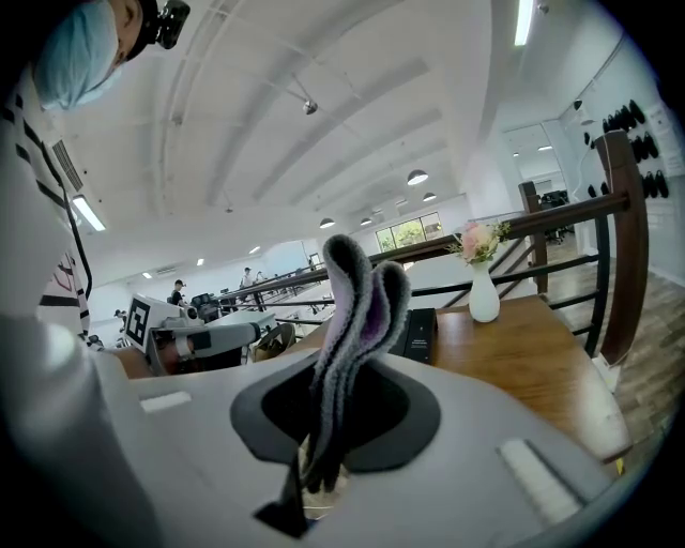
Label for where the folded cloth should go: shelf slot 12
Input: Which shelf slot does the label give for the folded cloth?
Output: Shelf slot 12
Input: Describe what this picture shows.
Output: A wide-angle view from a gripper holding a folded grey and purple cloth near a wooden table, in a large white room with railings and people in the background.
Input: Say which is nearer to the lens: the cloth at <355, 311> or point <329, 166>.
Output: The cloth at <355, 311>
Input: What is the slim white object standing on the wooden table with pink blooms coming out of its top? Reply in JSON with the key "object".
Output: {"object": "vase of flowers"}
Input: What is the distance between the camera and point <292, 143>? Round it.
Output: About 320 cm
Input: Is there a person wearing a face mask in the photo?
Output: Yes, at the upper left.
